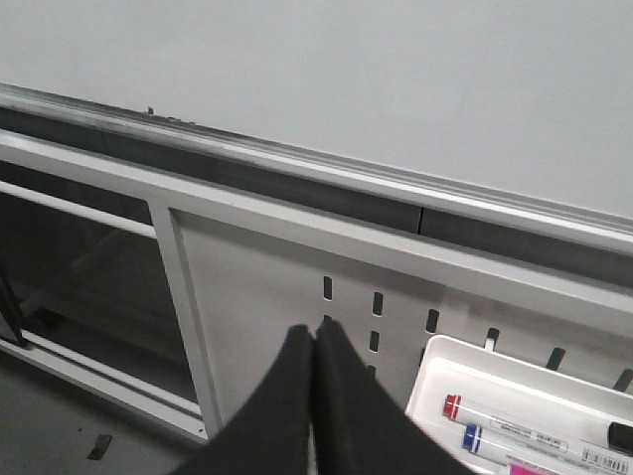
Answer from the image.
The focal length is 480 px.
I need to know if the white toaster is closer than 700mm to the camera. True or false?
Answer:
I can't spot any white toaster.
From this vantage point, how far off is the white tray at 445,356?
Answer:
352mm
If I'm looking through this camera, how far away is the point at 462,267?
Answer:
298mm
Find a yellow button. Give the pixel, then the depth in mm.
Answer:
I can't spot any yellow button.
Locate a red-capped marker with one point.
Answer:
485,417
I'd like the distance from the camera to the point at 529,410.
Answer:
327mm
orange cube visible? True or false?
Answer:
false
